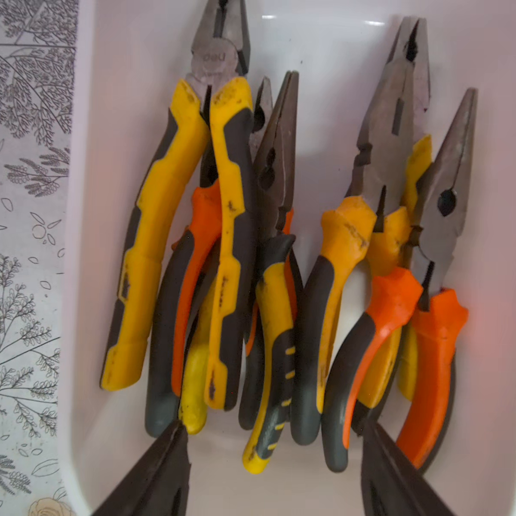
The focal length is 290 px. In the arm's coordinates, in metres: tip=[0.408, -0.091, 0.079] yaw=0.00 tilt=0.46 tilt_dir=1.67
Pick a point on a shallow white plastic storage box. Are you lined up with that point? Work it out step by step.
Shallow white plastic storage box: at (511, 49)
Going straight down, the gripper lands at: (284, 398)
Error right in the picture ≈ 0.084 m
Error up in the picture ≈ 0.126 m
Picture right, in the arm's axes = (cos(yaw), sin(yaw)) = (cos(0.00), sin(0.00)) = (1.000, 0.000)
Picture up, in the arm's axes = (-sin(yaw), cos(yaw)) = (0.000, 1.000)
Move = error right × picture right + error up × picture up = 0.084 × (1.000, 0.000) + 0.126 × (0.000, 1.000) = (0.084, 0.126) m
Goal = tip + move = (0.408, -0.091) + (0.084, 0.126) = (0.492, 0.035) m
Distance to move = √(0.084² + 0.126²) = 0.151 m
Lined up (within 0.02 m)? 0.151 ≥ 0.02, so no
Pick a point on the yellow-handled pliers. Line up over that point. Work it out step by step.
Yellow-handled pliers: at (210, 112)
Going straight down, the gripper lands at: (284, 398)
Error right in the picture ≈ -0.032 m
Error up in the picture ≈ 0.112 m
Picture right, in the arm's axes = (cos(yaw), sin(yaw)) = (cos(0.00), sin(0.00)) = (1.000, 0.000)
Picture up, in the arm's axes = (-sin(yaw), cos(yaw)) = (0.000, 1.000)
Move = error right × picture right + error up × picture up = -0.032 × (1.000, 0.000) + 0.112 × (0.000, 1.000) = (-0.032, 0.112) m
Goal = tip + move = (0.408, -0.091) + (-0.032, 0.112) = (0.376, 0.021) m
Distance to move = √((-0.032)² + 0.112²) = 0.116 m
Lined up to begin with (within 0.02 m)? 0.116 ≥ 0.02, so no
